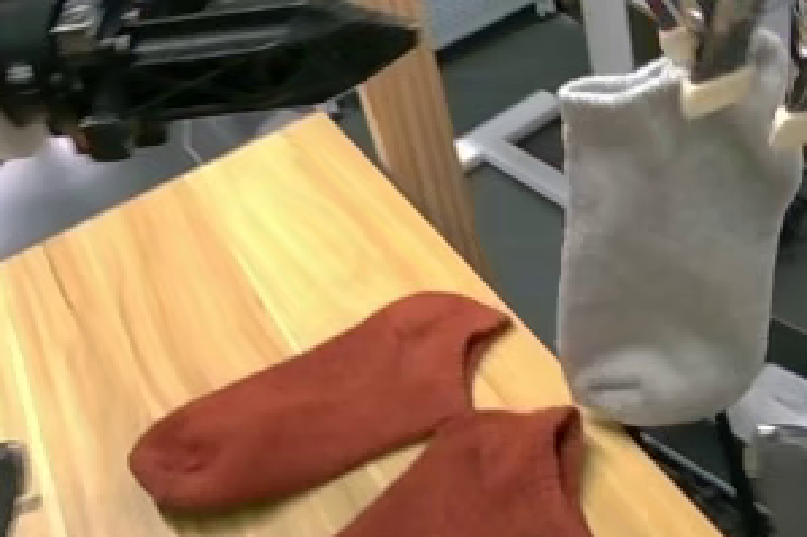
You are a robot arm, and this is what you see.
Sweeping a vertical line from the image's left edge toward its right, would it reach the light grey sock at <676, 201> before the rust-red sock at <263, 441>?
No
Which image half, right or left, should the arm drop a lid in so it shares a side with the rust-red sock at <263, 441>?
Left
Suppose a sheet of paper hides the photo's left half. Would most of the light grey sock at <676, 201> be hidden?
No
